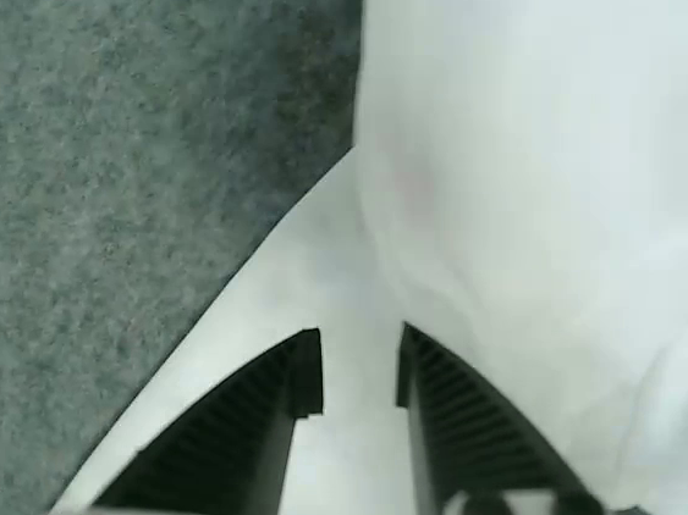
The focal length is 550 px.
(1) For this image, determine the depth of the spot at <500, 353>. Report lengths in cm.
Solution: 17.0 cm
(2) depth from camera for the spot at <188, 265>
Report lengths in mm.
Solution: 186 mm
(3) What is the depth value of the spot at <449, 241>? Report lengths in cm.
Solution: 16.9 cm
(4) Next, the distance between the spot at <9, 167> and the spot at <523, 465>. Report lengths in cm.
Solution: 19.0 cm
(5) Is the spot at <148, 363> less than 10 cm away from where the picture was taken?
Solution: No
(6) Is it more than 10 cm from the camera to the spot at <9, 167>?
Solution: Yes
